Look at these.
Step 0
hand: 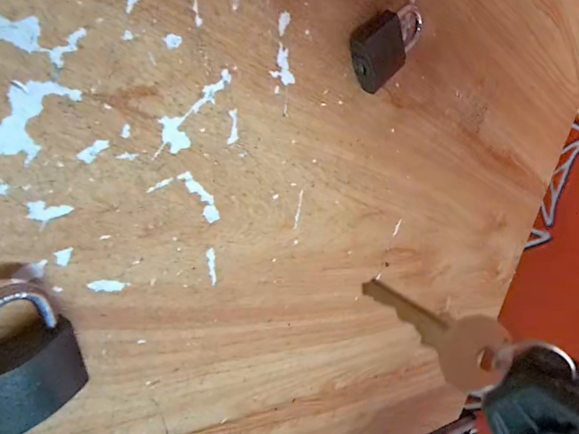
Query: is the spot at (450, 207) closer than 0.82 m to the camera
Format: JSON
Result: {"answer": true}
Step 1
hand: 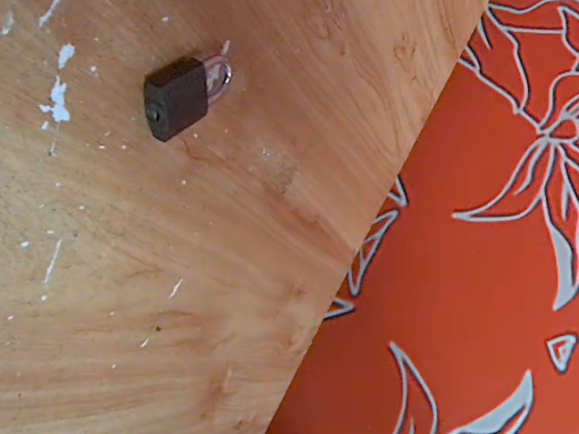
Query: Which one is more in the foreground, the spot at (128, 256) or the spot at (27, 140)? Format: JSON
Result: {"answer": "spot at (27, 140)"}
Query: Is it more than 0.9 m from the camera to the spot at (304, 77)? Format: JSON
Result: {"answer": false}
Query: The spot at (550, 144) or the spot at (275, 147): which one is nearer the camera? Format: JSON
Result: {"answer": "spot at (275, 147)"}
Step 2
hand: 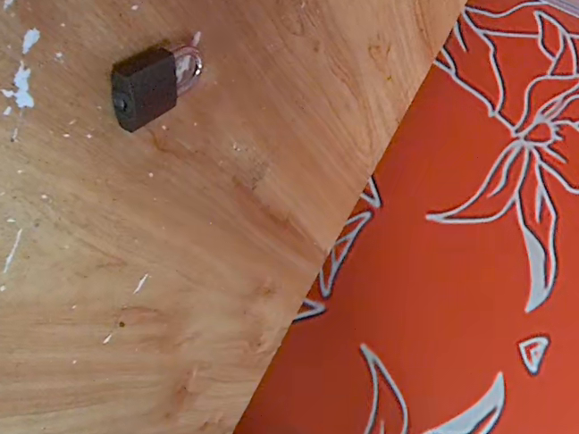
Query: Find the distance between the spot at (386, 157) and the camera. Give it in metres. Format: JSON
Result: {"answer_m": 0.802}
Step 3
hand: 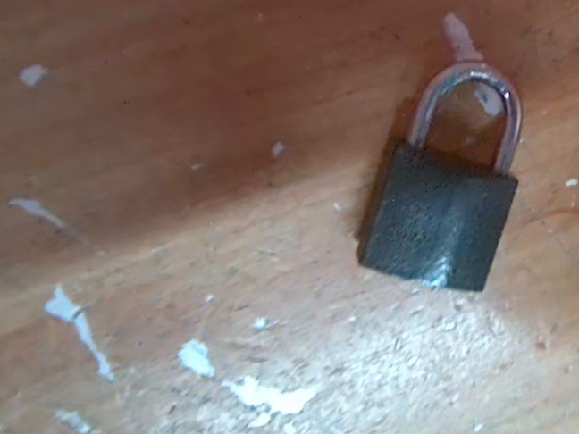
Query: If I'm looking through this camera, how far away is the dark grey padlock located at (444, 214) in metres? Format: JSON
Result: {"answer_m": 0.137}
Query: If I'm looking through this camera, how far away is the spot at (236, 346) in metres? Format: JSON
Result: {"answer_m": 0.160}
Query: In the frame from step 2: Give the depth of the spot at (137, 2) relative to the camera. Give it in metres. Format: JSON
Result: {"answer_m": 0.317}
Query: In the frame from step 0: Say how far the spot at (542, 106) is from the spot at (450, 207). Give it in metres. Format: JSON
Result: {"answer_m": 0.159}
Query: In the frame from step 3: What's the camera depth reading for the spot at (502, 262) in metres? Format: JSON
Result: {"answer_m": 0.154}
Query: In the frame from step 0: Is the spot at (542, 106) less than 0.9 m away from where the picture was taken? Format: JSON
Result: {"answer": true}
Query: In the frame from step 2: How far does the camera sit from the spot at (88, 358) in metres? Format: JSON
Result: {"answer_m": 0.425}
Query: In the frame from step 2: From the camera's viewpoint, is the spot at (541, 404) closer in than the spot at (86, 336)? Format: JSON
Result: {"answer": false}
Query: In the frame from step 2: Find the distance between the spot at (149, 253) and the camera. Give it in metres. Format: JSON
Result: {"answer_m": 0.424}
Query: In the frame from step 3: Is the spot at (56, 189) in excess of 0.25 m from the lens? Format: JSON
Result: {"answer": false}
